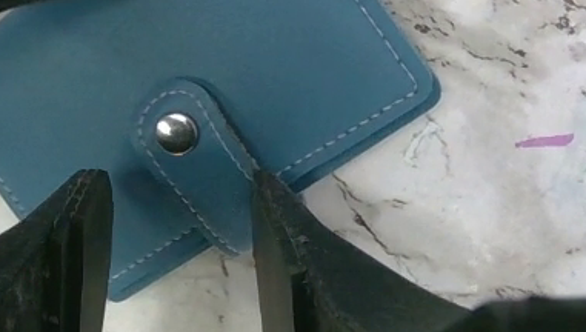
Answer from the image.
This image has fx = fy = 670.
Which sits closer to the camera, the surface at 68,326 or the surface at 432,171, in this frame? The surface at 68,326
